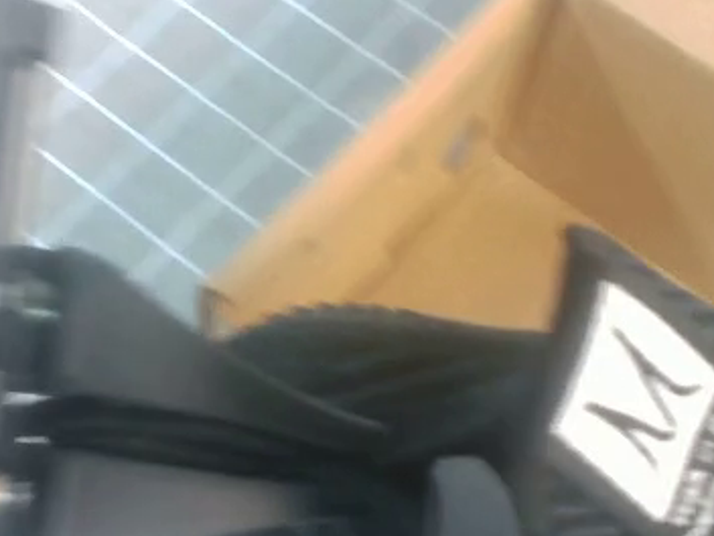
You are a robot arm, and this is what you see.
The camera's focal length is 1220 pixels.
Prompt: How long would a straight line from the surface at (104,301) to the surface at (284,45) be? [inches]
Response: 18.4 in

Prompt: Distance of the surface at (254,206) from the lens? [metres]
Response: 0.600 m

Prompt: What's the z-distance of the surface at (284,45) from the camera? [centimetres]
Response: 64.9 cm

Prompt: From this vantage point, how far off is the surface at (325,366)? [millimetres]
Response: 244 mm

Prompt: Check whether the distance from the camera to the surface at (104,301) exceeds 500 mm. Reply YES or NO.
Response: NO

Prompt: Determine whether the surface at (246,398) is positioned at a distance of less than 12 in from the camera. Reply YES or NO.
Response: YES

